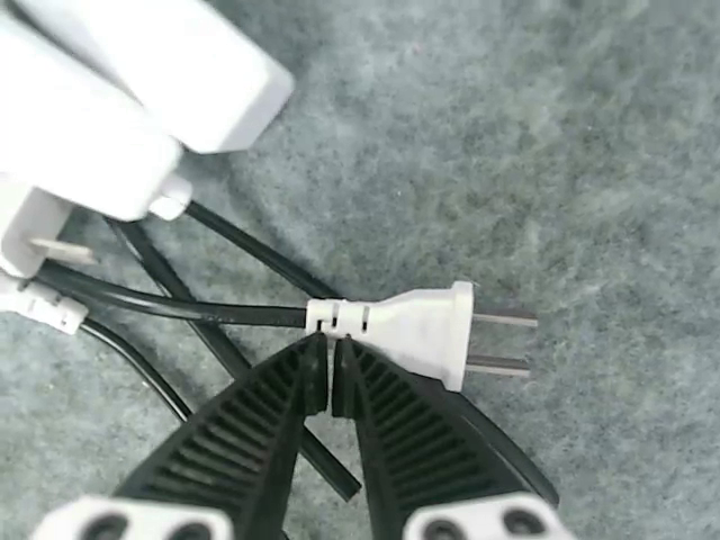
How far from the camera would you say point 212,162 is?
4.73 inches

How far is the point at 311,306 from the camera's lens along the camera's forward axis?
12.3 centimetres

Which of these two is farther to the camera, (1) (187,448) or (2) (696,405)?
(2) (696,405)

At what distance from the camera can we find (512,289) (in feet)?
0.42

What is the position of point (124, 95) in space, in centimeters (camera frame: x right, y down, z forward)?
(-4.4, -3.1, 9.0)

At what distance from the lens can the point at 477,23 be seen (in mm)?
113

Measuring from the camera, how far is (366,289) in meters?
0.13

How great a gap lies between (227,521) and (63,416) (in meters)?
0.09

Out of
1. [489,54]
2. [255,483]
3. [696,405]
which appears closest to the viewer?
[255,483]

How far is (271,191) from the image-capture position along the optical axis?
0.12m

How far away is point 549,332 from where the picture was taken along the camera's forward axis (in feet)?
0.43

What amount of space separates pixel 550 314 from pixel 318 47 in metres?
0.09

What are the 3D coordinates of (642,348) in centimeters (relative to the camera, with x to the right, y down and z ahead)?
(7.2, 2.0, 13.4)

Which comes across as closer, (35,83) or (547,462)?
(35,83)

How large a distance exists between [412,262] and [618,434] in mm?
76

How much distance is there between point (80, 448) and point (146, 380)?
0.03m

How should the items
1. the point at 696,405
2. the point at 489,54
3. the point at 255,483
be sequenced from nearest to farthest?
the point at 255,483 → the point at 489,54 → the point at 696,405

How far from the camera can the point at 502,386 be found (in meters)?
0.14

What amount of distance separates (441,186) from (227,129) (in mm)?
52

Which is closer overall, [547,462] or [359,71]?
[359,71]

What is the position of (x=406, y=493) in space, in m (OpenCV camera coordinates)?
(0.006, 0.035, 0.080)

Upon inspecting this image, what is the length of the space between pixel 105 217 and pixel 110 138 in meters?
0.04

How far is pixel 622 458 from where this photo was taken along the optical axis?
0.14 m
